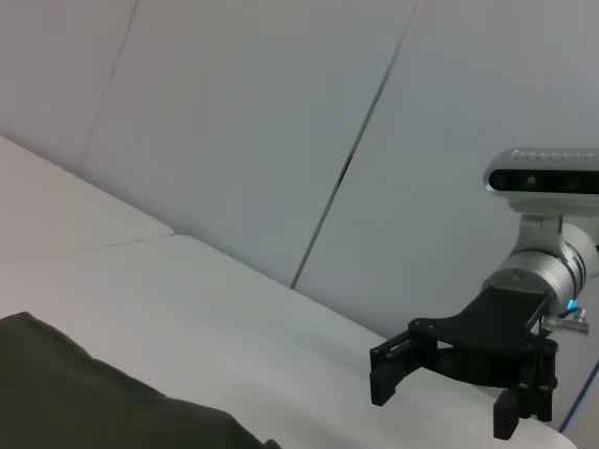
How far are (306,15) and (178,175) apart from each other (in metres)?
0.293

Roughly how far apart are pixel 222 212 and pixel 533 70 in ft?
1.496

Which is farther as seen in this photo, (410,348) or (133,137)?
(133,137)

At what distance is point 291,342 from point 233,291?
0.117 m

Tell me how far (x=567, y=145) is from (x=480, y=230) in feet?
0.479

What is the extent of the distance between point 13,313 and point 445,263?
0.534m

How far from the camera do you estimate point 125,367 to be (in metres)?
0.513

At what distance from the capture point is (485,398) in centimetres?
79.1

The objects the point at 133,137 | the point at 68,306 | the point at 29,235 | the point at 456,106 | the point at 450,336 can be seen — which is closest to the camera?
the point at 450,336

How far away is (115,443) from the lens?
414 mm

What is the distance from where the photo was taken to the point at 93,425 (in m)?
0.424

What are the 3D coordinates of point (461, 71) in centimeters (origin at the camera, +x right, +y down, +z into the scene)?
(20.6, -19.5, 81.9)

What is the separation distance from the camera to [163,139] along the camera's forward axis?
946mm

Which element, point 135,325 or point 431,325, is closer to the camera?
point 431,325

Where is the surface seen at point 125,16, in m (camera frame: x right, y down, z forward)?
(-0.255, -0.306, 0.946)

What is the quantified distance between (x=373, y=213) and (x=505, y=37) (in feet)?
0.904

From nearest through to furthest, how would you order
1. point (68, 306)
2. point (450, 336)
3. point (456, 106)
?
point (450, 336) → point (68, 306) → point (456, 106)

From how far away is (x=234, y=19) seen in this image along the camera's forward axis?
900 millimetres

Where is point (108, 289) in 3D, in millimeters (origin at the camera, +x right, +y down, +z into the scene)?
(-190, 64, 639)

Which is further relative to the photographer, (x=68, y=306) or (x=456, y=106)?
(x=456, y=106)

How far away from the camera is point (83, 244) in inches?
28.53

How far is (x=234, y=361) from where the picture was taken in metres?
0.601

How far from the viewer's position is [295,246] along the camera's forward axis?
2.960ft
